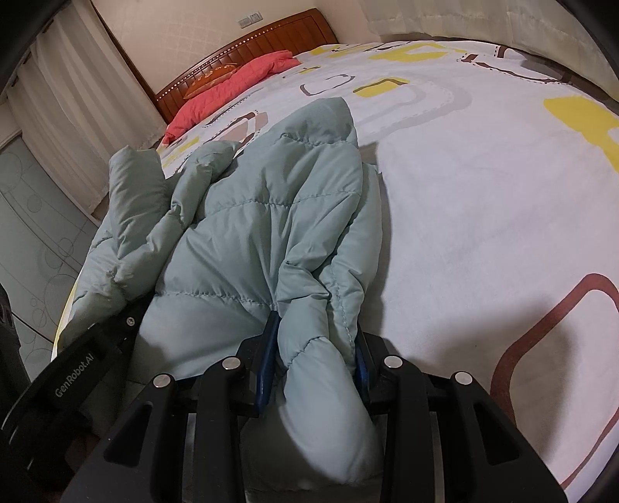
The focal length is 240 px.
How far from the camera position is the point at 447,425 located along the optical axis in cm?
5.3

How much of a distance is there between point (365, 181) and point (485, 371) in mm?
118

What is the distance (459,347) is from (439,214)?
7.7 cm

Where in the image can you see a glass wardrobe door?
[35, 240]

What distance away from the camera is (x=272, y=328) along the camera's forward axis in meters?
0.097

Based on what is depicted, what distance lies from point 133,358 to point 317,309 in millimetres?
110

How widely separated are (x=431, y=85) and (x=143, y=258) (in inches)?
14.53

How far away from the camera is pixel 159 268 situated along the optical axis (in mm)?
119

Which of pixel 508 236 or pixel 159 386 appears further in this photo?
pixel 508 236

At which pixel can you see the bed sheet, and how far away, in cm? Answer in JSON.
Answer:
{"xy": [484, 201], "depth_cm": 11.5}

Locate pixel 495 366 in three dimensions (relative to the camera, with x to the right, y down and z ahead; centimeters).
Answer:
(7.7, 4.5, 7.1)

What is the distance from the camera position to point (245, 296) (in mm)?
112

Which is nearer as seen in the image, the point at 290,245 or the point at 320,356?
the point at 320,356

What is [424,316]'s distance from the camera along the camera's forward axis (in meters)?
0.098

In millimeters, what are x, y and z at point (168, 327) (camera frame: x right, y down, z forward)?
(-73, 34, 101)

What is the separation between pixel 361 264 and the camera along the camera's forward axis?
0.347ft

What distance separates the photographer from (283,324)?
97mm

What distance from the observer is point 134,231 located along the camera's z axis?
4.58 inches
